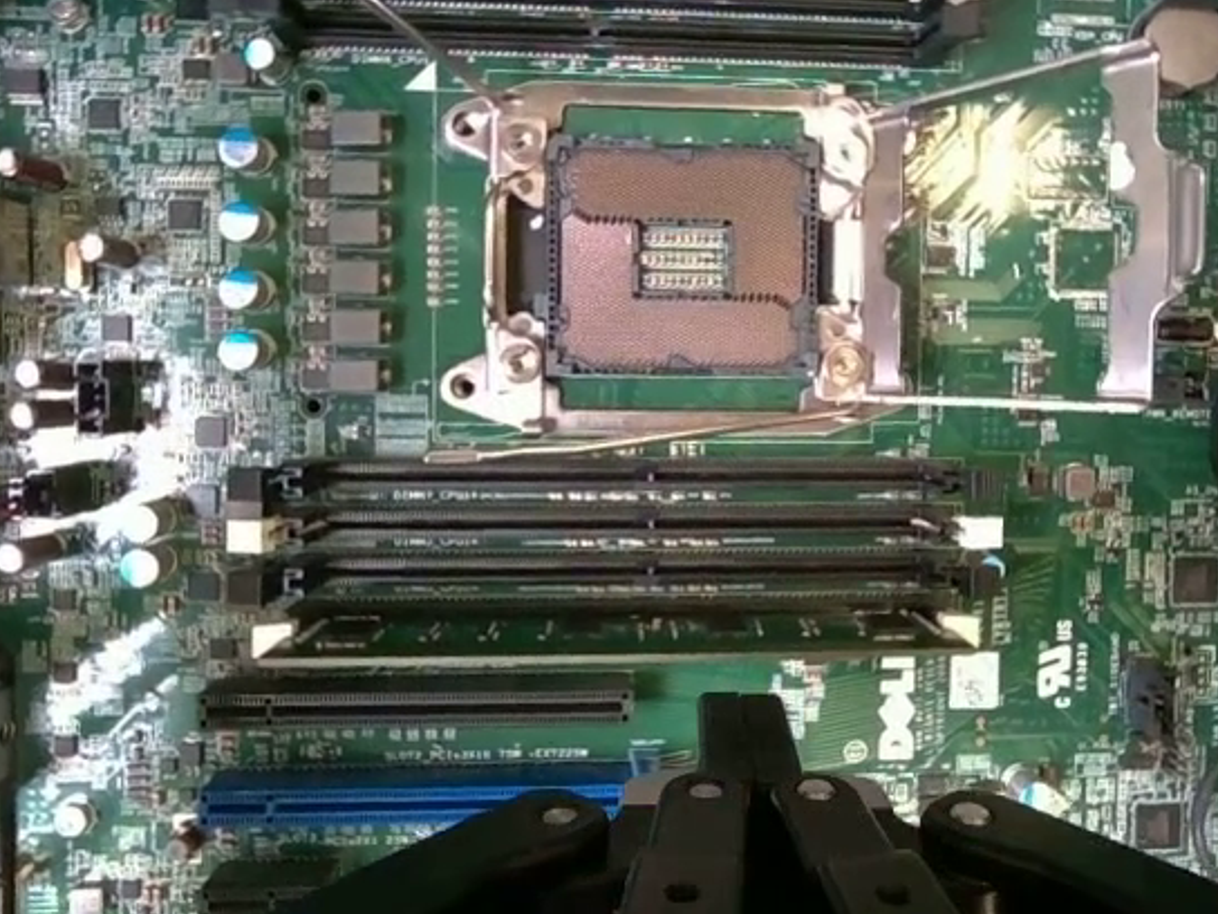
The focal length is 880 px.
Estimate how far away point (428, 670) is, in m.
0.19
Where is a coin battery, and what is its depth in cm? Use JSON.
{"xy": [1192, 34], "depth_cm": 19.6}
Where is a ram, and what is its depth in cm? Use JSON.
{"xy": [614, 630], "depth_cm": 18.2}
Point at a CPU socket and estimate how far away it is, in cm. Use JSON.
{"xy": [668, 249], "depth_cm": 19.3}
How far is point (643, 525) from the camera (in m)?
0.19
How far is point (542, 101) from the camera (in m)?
0.19
